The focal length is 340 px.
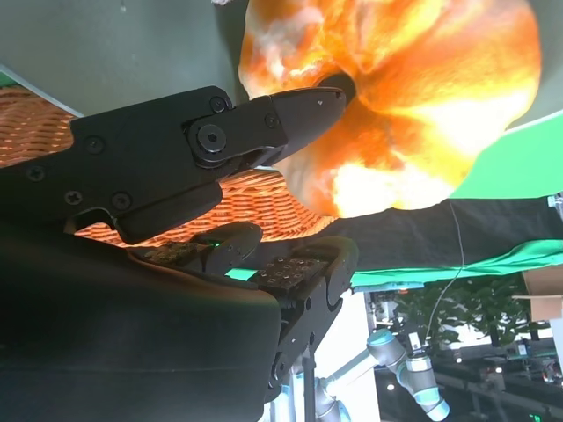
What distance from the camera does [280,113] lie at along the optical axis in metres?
0.09

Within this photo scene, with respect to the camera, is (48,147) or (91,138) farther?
(48,147)

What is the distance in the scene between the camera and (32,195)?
0.201ft

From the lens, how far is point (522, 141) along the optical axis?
38.5cm

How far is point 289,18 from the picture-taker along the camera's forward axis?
0.387ft

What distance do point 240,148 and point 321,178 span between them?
0.07m

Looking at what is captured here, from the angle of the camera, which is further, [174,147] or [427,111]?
[427,111]

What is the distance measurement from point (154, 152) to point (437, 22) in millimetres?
90

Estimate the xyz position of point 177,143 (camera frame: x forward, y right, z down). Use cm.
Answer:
(7.7, -2.4, -1.5)

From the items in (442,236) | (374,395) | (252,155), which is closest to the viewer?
(252,155)

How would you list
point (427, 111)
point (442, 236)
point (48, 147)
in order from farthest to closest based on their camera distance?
point (442, 236) > point (48, 147) > point (427, 111)

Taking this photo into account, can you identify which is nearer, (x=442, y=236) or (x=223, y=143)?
(x=223, y=143)

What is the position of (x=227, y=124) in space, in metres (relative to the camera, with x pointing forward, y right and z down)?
(0.082, -0.014, -0.021)

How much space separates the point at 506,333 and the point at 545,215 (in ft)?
12.58

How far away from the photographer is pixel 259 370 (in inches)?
2.87

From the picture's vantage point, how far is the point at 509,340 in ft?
13.04

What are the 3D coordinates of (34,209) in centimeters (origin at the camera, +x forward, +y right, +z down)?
(6.2, -4.6, 0.0)

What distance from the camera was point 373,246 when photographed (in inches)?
34.97

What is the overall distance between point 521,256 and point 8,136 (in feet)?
3.67

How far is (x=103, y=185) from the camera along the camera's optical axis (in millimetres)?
68

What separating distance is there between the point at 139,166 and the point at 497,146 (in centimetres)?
42.8

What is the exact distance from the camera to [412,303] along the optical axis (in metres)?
4.00

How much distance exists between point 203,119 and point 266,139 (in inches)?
0.68
